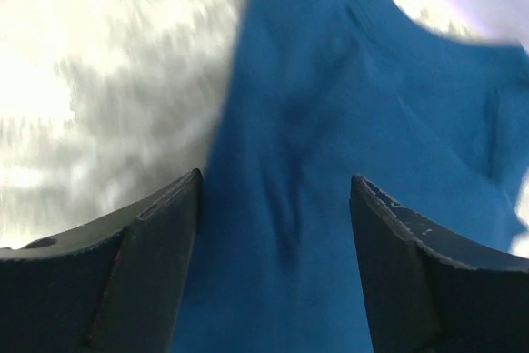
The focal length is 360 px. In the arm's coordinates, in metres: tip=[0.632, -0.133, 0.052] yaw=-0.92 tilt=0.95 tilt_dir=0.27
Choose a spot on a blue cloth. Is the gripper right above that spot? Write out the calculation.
Blue cloth: at (344, 89)
Where the gripper would land: (255, 175)
Offset right in the picture ≈ 0.050 m
Offset up in the picture ≈ 0.044 m
Picture right, in the arm's axes = (cos(yaw), sin(yaw)) = (cos(-0.92), sin(-0.92)) = (0.606, -0.796)
Picture up, in the arm's axes = (-sin(yaw), cos(yaw)) = (0.796, 0.606)
Move = offset right × picture right + offset up × picture up = 0.050 × (0.606, -0.796) + 0.044 × (0.796, 0.606) = (0.065, -0.013) m
New position = tip + move = (0.632, -0.133) + (0.065, -0.013) = (0.697, -0.146) m
Length of the move = √(0.065² + (-0.013)²) = 0.066 m
Lined up (within 0.02 m)? 0.066 ≥ 0.02, so no
